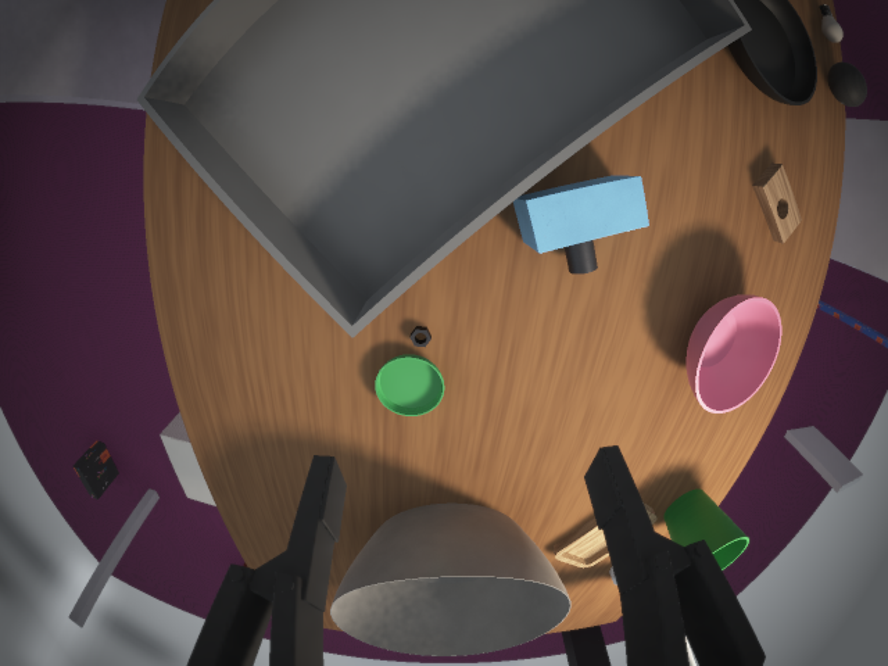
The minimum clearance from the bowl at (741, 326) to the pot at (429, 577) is 19cm.
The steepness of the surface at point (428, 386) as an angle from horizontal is 0 degrees.
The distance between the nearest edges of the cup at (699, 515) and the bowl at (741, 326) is 16cm.
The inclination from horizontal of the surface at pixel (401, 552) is 76 degrees.
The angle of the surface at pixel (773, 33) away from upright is 90 degrees.
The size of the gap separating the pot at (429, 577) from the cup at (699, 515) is 14cm.
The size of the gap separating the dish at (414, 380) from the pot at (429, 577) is 11cm.
